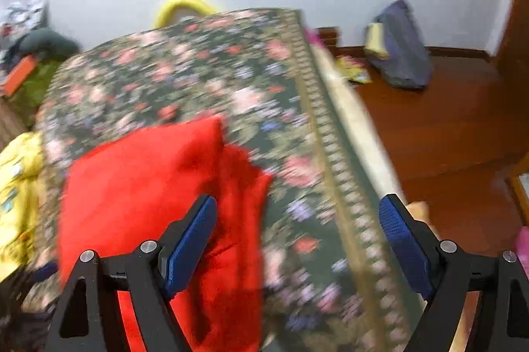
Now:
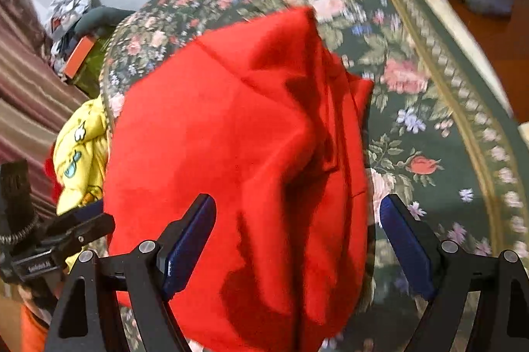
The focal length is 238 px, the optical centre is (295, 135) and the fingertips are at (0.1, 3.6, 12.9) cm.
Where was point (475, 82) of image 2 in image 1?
[358, 177]
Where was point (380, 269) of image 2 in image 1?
[273, 317]
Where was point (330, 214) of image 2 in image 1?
[231, 278]
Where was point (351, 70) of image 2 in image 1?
[258, 162]
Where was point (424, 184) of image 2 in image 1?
[305, 258]
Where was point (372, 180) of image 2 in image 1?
[264, 256]
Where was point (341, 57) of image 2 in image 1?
[249, 153]
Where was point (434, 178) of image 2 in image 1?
[312, 255]
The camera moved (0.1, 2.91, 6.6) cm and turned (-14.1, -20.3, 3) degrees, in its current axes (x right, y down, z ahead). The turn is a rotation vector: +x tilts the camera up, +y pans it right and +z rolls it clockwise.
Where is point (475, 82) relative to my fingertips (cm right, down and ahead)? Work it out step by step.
Same point in image 1: (358, 177)
Lens distortion: too large to triangulate
Estimated depth ≈ 16.9 cm
Right of the camera ≈ 16.6 cm
Down from the camera ≈ -4.9 cm
Offset = (right, down, depth) − fingertips = (16.6, -4.9, 16.9) − (0.1, 3.6, 12.9) = (16.5, -8.5, 4.0) cm
Between the fingers? no
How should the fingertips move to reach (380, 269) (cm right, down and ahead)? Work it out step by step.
Same point in image 1: (273, 317)
Lens distortion: too large to triangulate
Estimated depth ≈ 11.6 cm
Right of the camera ≈ 4.9 cm
Down from the camera ≈ 7.8 cm
Offset = (right, down, depth) − fingertips = (4.9, 7.8, 11.6) − (0.1, 3.6, 12.9) = (4.8, 4.2, -1.3) cm
Between the fingers? no
